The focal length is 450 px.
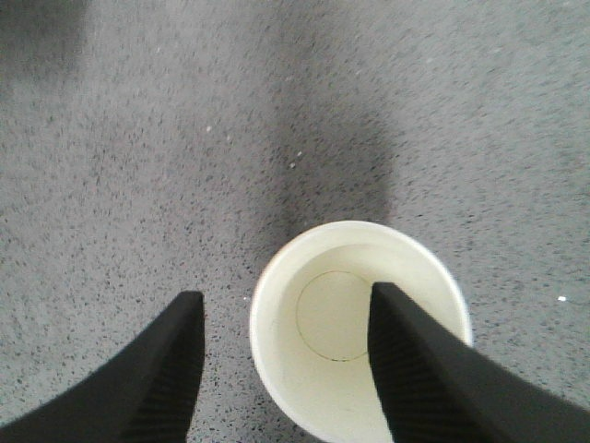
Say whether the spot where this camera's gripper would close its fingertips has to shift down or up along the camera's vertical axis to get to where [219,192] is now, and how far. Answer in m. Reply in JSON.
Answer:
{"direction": "up", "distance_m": 0.036}

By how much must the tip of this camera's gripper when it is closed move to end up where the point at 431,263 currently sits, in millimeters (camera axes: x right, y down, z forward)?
(64, -3, 78)

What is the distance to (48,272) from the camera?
0.342m

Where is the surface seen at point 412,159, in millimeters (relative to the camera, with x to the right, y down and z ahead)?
(95, -31, 337)

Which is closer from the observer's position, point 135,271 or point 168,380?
point 168,380

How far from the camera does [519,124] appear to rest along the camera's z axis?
339 mm

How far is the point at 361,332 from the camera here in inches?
12.08

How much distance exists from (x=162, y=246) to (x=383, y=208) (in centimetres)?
16.5

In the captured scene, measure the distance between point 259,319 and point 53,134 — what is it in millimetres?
264

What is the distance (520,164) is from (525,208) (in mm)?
32

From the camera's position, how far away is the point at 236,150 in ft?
1.152

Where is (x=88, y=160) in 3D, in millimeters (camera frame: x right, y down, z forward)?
(-154, -32, 361)

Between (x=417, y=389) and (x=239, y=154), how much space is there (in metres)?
0.279

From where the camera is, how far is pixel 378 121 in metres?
0.346

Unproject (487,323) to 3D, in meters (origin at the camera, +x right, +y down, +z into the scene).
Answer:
(0.136, 0.082, 0.307)

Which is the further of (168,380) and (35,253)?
(35,253)

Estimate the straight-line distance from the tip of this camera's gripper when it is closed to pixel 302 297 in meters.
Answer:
0.191

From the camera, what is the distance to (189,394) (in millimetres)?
104

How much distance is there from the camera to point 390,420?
103 mm

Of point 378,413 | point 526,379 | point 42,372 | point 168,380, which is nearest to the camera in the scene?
point 168,380

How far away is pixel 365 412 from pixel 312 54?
0.865ft

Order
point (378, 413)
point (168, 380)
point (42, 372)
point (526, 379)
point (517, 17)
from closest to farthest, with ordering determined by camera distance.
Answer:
point (168, 380)
point (378, 413)
point (526, 379)
point (42, 372)
point (517, 17)

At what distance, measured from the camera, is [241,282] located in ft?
1.062

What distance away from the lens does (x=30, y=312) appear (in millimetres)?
336

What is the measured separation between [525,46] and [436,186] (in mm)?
134

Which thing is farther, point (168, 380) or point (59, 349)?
point (59, 349)

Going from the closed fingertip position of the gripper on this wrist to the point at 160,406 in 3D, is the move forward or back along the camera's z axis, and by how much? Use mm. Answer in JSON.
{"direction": "back", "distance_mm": 39}
